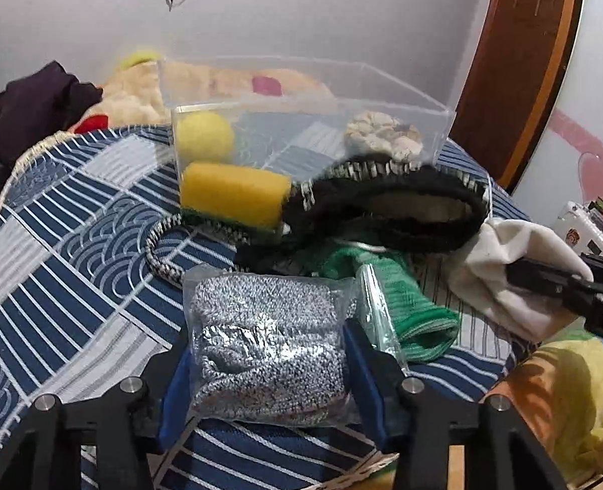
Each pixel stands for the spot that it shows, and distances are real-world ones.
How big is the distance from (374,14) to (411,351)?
77.02 inches

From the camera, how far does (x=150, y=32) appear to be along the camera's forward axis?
3.545 ft

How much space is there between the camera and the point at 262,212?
0.178 m

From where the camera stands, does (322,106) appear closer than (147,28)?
Yes

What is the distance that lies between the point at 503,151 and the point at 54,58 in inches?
106.62

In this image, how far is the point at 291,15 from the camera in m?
1.292

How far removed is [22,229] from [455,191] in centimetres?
29.3

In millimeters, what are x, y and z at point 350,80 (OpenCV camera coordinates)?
(69, -216, 363)

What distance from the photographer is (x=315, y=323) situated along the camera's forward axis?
114 mm

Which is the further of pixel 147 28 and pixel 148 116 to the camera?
pixel 147 28

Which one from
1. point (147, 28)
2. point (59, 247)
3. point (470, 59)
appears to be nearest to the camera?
point (59, 247)

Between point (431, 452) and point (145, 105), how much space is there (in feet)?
2.449

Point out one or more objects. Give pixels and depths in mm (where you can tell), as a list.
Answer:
- green knit cloth (393, 295): 138 mm
- yellow sponge (233, 191): 175 mm
- blue patterned cloth (71, 245): 164 mm
- yellow ball (204, 137): 181 mm
- clear plastic bag (267, 334)
- wooden door (518, 49)

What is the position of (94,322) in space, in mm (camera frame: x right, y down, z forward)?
(-110, 42, 134)

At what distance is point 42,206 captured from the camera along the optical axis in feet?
0.598

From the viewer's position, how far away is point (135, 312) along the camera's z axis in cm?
14.5

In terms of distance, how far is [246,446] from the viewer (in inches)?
4.18

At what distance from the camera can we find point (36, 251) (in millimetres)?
153
